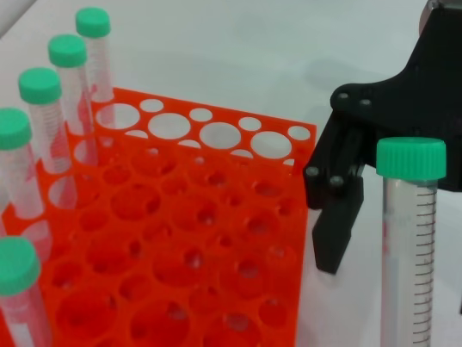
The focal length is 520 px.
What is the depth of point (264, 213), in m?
0.328
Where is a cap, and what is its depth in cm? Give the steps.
Position in the image: (20, 263)
Opposite edges: (20, 237), (20, 293)
Size in the image = 293 - 237 = 56 px
Physical size ≈ 2.2 cm
Depth = focal length * physical size / size in the image = 520 * 2.2 / 56 = 20.4 cm
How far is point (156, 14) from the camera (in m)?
0.583
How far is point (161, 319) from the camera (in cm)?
28.3
